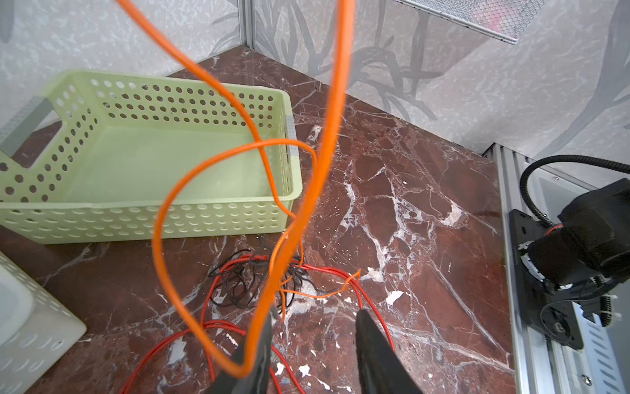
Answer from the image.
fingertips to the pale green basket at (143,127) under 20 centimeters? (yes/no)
no
